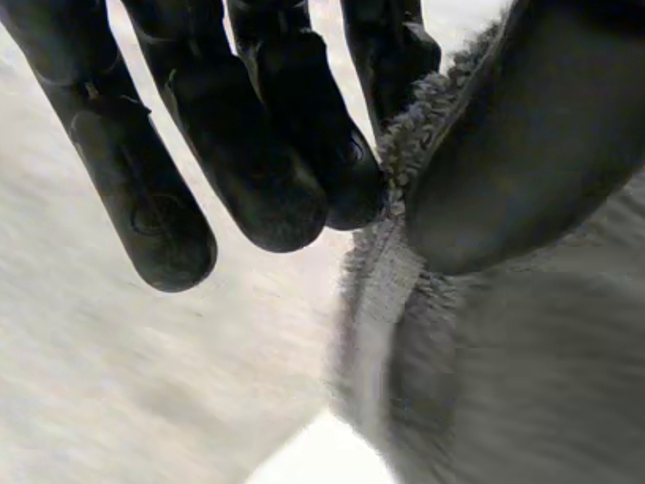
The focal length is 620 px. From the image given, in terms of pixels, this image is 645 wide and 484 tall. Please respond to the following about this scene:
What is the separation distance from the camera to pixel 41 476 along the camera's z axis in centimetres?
46.6

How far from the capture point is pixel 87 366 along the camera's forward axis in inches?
20.03

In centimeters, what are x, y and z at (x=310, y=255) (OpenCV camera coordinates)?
(-1.2, 1.5, 65.5)

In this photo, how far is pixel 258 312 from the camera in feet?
1.97

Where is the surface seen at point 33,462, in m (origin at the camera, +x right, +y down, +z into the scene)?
(-0.216, 0.166, 0.467)

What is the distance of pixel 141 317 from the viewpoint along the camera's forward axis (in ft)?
1.79

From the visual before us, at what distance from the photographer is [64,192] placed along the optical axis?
54.6cm

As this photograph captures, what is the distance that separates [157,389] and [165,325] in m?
0.06

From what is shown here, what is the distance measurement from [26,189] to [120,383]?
18.0cm

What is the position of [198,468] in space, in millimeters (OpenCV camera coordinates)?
(-105, 194, 525)

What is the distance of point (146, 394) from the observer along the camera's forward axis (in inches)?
20.65

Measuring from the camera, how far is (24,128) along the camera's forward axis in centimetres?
54.8

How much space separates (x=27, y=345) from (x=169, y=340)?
0.11 meters

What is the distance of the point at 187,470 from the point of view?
520 mm

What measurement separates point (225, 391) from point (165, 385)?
5.5 cm

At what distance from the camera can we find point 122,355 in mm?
526
